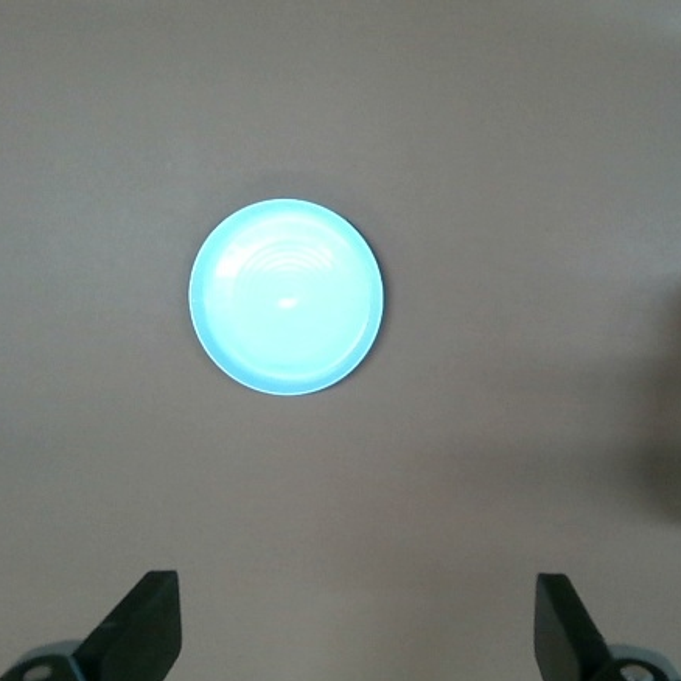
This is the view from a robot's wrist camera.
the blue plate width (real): 0.184 meters
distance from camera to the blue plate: 0.579 meters
